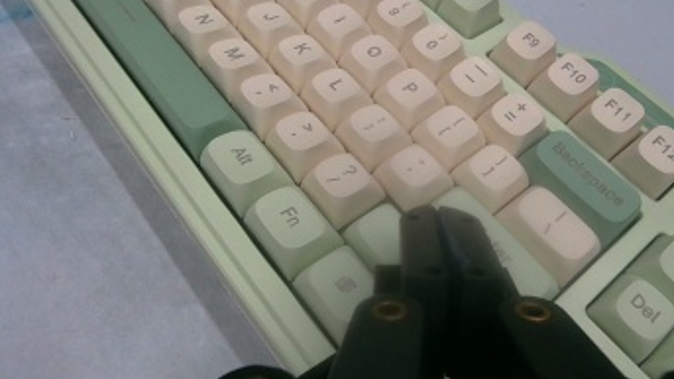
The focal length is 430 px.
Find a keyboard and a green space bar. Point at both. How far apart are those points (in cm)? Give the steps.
Keyboard: at (315, 112), depth: about 13.3 cm
Green space bar: at (199, 116), depth: about 12.2 cm
Difference in the image plane: about 3.1 cm
Depth difference = 13.3 - 12.2 = 1.1 cm
Total distance = sqrt(difference in the image plane^2 + depth difference^2) = sqrt(3.1^2 + 1.1^2) = 3.3 cm
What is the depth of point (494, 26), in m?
0.159
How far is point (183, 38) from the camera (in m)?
0.138
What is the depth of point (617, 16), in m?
0.230
